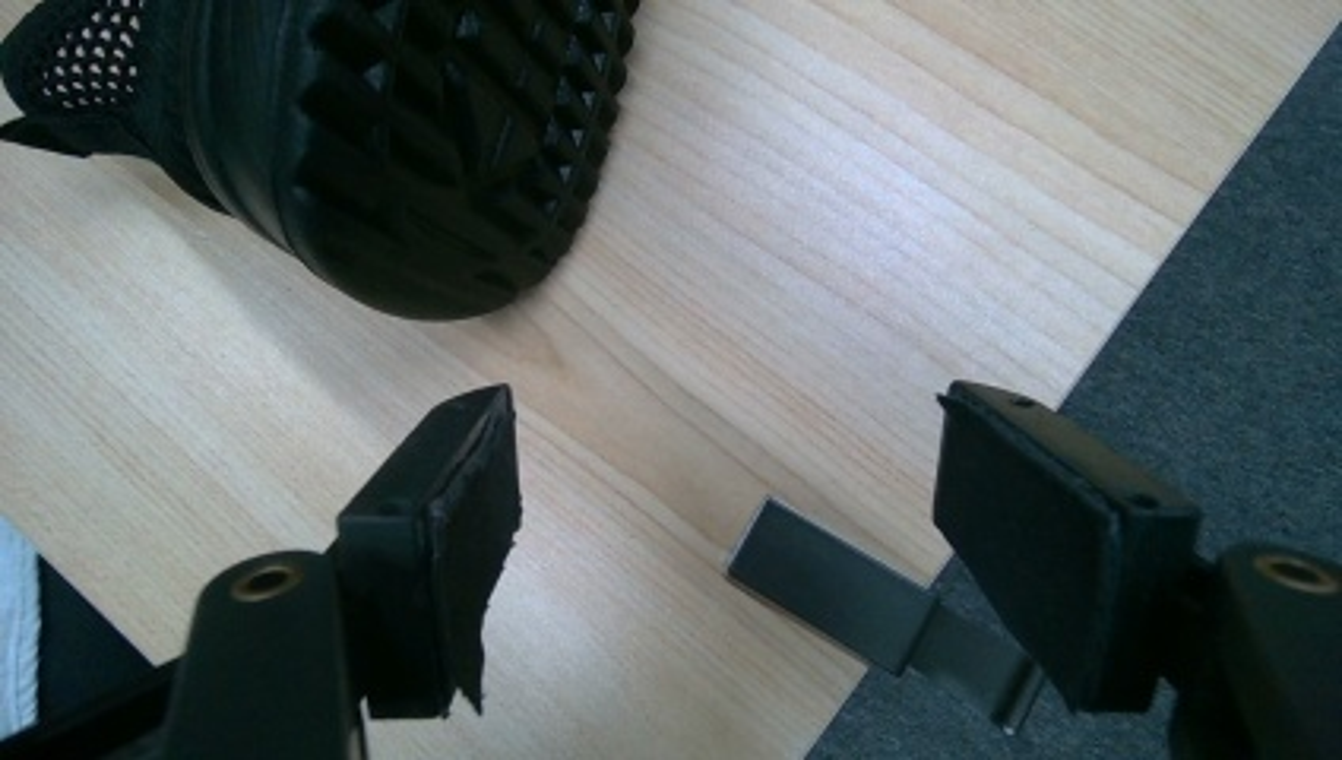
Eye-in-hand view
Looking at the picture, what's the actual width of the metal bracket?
~2.0 cm

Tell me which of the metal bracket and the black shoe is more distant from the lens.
the metal bracket

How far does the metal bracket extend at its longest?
~7.3 cm

